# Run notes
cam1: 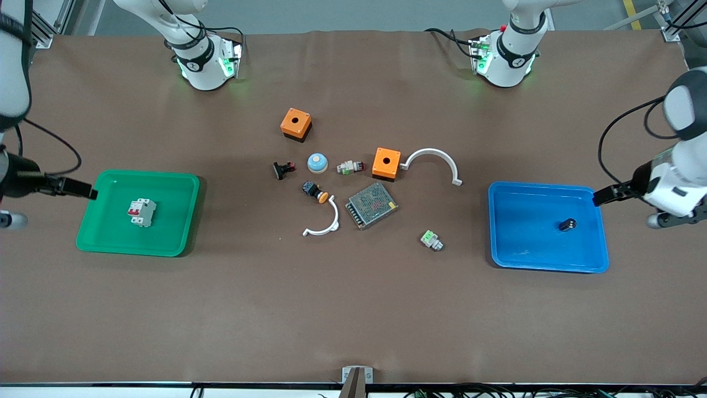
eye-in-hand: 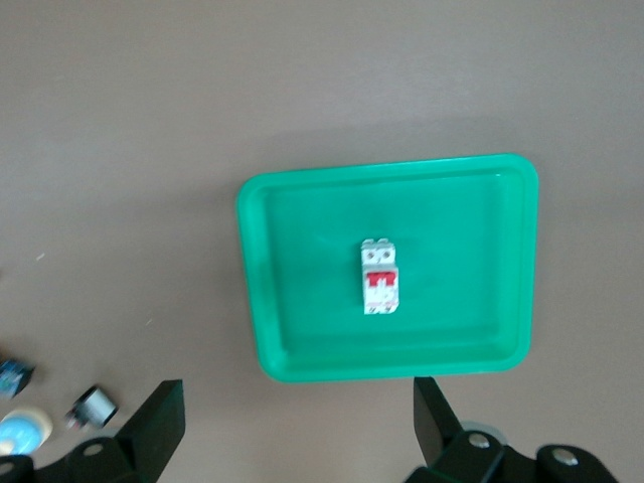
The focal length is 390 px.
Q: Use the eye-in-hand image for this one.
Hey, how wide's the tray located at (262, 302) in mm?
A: 336 mm.
